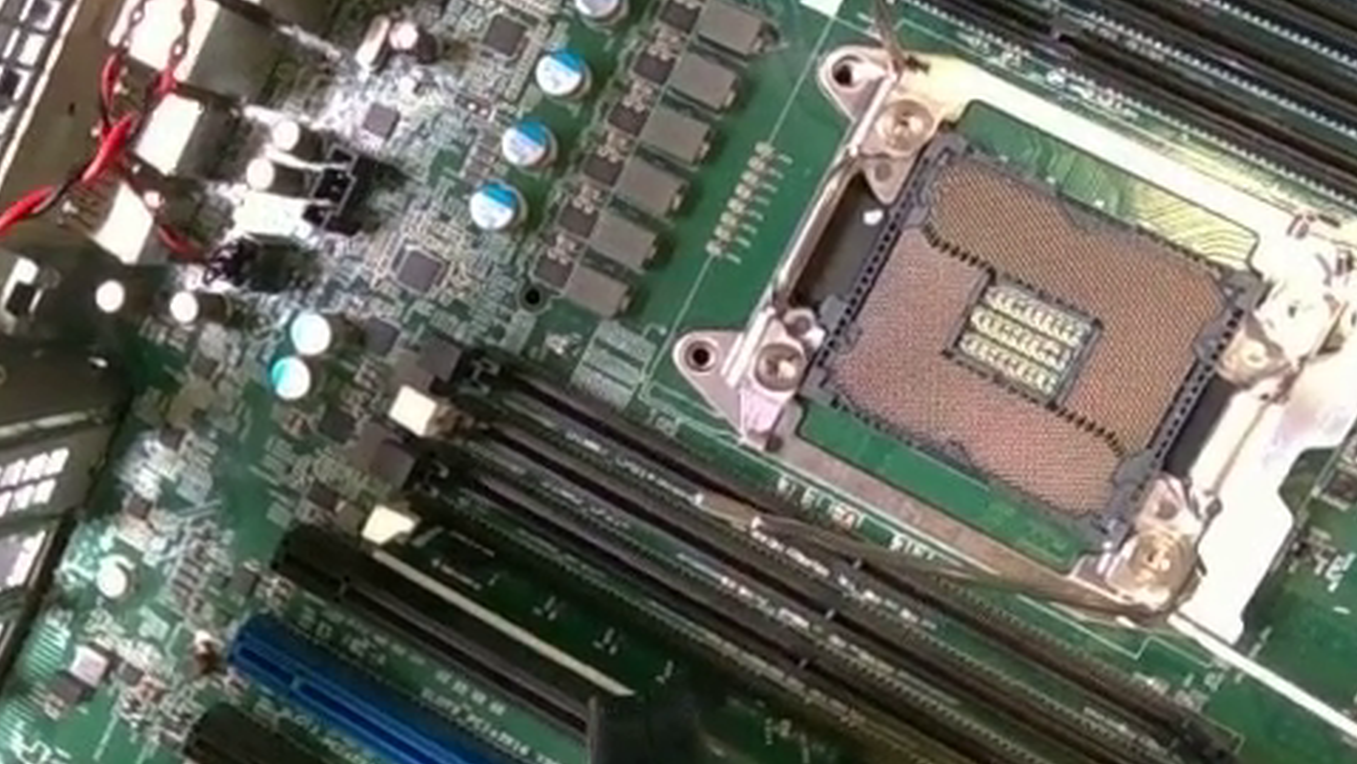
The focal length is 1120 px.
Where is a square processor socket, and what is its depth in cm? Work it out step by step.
Position in the image: (1020, 333)
Endpoints: (870, 255), (1189, 416)
Span in the image = √((1189 - 870)² + (416 - 255)²) = 357 px
True span ≈ 5.9 cm
Distance from the camera = focal length × true span / span in the image = 1120 × 5.9 / 357 = 18.5 cm
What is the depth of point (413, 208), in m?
0.211
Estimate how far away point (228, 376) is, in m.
0.219
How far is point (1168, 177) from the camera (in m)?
0.188
